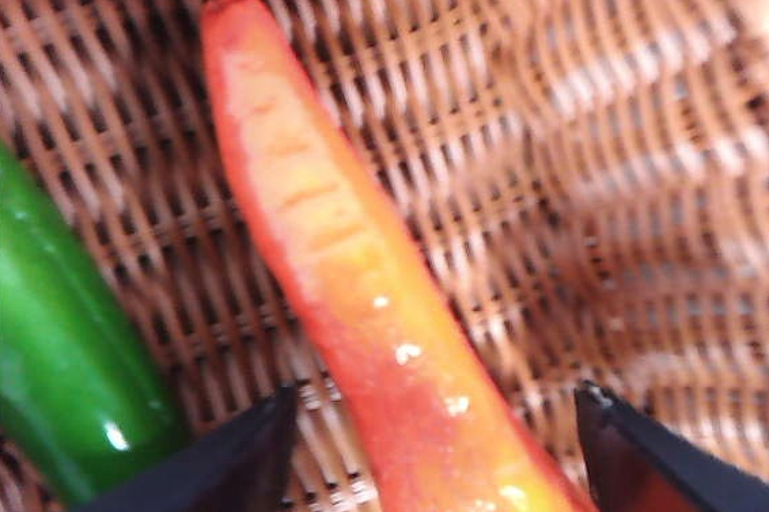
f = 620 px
Along the gripper's pointing direction, the brown wicker basket at (610, 141) lies ahead of the fingertips by 0.028 metres.
Measured at the fingertips, my distance to the green pepper at (82, 399) is 0.064 metres.
In the plane perpendicular to the gripper's axis, the tool must move to align with the brown wicker basket at (610, 141) by 0.036 metres right and 0.052 metres up.
